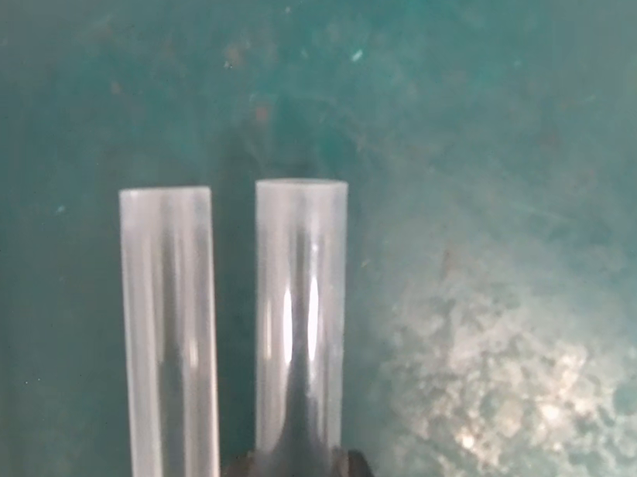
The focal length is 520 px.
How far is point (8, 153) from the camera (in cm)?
9.2
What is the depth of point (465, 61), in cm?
9.3
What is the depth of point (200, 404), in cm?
9.2
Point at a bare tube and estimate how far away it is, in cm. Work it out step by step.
Pixel: (162, 217)
Edges: (129, 415), (216, 412)
Apparent size = √((216 − 129)² + (415 − 412)²) = 87 px
Physical size ≈ 1.5 cm
Distance from the camera = focal length × physical size / apparent size = 520 × 1.5 / 87 = 9.0 cm
